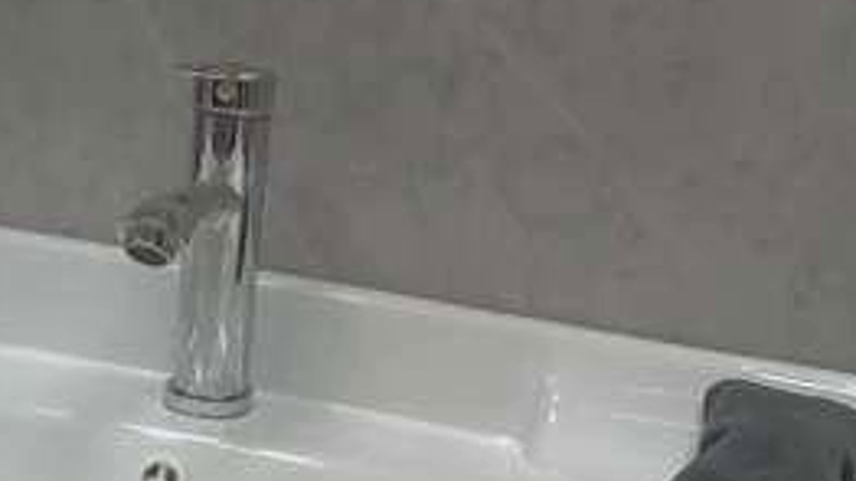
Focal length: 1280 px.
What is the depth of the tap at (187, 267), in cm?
71.0
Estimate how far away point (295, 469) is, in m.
0.667
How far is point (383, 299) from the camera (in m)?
0.754
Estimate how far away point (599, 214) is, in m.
0.750
